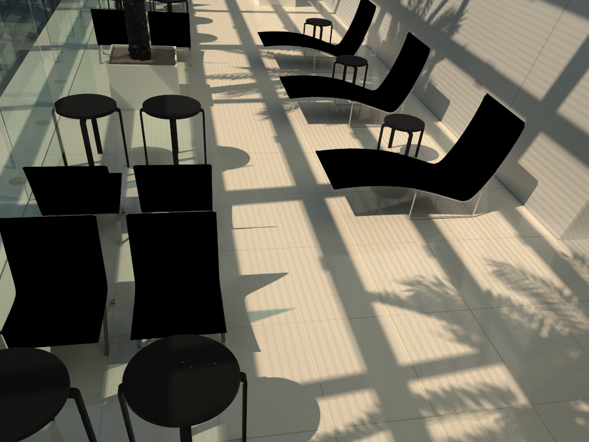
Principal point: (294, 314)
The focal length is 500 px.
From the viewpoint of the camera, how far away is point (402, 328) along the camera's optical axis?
14.9 feet

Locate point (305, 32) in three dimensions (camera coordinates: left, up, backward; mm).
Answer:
(-264, 6622, -11788)

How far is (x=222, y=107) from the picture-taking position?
8032 mm

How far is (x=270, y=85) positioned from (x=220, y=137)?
2433 millimetres

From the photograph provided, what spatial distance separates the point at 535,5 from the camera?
6.53 meters

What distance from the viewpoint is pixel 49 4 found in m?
6.75

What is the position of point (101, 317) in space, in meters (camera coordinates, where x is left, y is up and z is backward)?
(1.50, -0.03, -3.90)

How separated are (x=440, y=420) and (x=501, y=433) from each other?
0.45 meters

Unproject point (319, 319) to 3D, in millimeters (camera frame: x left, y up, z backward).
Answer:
(-226, -43, -4537)

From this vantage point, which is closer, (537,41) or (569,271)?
(569,271)

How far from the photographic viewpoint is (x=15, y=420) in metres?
2.64

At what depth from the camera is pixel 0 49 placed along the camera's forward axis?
15.1 ft

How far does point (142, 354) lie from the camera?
120 inches

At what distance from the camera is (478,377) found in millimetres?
4167

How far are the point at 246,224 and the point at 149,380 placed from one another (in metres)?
3.03

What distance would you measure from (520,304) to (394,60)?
7.16m

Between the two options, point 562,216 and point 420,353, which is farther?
point 562,216

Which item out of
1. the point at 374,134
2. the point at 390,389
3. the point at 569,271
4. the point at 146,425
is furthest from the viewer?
the point at 374,134

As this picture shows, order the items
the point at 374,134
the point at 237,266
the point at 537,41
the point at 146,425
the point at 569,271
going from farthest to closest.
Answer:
the point at 374,134 > the point at 537,41 > the point at 569,271 > the point at 237,266 > the point at 146,425

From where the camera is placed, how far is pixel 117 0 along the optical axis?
966 cm

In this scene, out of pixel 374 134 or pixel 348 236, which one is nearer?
pixel 348 236

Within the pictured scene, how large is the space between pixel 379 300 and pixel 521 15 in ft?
16.1

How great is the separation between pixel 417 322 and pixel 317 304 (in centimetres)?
94
